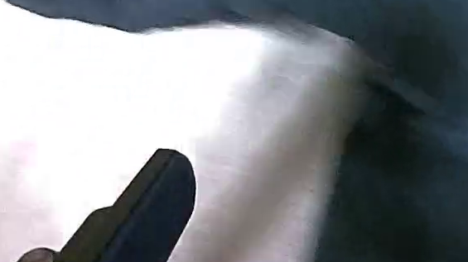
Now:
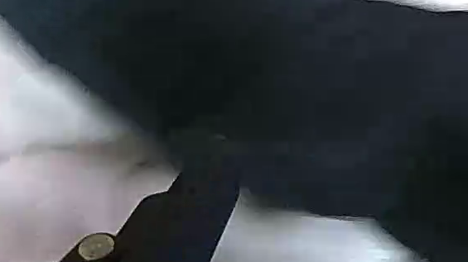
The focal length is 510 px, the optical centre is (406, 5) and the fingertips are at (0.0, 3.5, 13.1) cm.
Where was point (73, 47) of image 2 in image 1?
[90, 3]
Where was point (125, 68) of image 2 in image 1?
[136, 2]
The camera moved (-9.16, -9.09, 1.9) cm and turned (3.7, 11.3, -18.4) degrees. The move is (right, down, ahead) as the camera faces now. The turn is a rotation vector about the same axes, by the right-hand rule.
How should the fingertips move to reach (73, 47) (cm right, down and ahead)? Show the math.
Same point in image 1: (90, 3)
Lens distortion: too large to triangulate
Depth by eye: about 21.4 cm
Right of the camera: about -16.6 cm
Down from the camera: about 2.1 cm
Offset = (right, down, depth) - fingertips = (-16.6, 2.1, 21.4) - (0.0, 3.5, 13.1) = (-16.6, -1.4, 8.3) cm
Between the fingers? no
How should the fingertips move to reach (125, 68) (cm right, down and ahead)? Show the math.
Same point in image 1: (136, 2)
Lens distortion: too large to triangulate
Depth by eye: about 21.3 cm
Right of the camera: about -13.3 cm
Down from the camera: about 3.0 cm
Offset = (right, down, depth) - fingertips = (-13.3, 3.0, 21.3) - (0.0, 3.5, 13.1) = (-13.3, -0.5, 8.2) cm
Between the fingers? no
